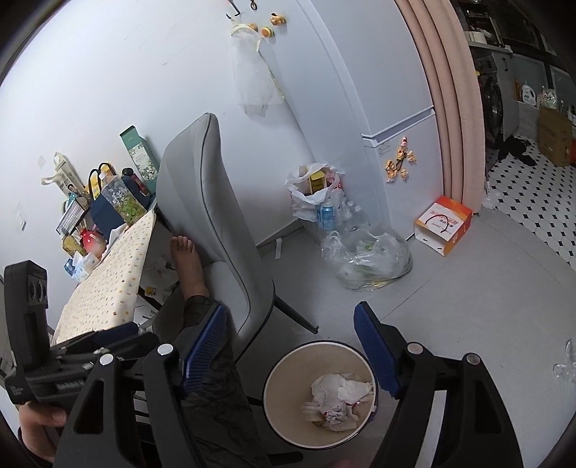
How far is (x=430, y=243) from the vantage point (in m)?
0.905

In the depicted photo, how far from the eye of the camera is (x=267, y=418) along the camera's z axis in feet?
1.169

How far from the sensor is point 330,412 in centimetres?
47.8

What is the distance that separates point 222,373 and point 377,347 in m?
0.401

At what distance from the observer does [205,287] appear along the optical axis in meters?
0.634

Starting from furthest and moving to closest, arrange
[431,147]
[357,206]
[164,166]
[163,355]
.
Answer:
1. [357,206]
2. [431,147]
3. [164,166]
4. [163,355]

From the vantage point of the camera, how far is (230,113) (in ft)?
3.003

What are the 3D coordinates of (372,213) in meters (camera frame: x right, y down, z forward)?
(0.392, -0.155, 0.965)

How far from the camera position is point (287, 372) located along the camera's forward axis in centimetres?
46.1

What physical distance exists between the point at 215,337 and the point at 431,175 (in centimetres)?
108.9

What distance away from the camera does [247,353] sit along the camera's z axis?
0.946 metres

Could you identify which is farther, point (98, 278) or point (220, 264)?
point (220, 264)

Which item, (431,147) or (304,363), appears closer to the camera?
(304,363)

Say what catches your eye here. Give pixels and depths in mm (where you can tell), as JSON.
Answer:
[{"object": "white bag", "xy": [313, 191]}, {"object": "fridge", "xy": [395, 126], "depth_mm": 649}]

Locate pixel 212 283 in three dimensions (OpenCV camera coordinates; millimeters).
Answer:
(-254, 123, 704)

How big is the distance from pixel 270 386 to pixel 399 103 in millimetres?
959

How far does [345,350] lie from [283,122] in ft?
3.515

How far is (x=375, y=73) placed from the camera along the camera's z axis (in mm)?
518
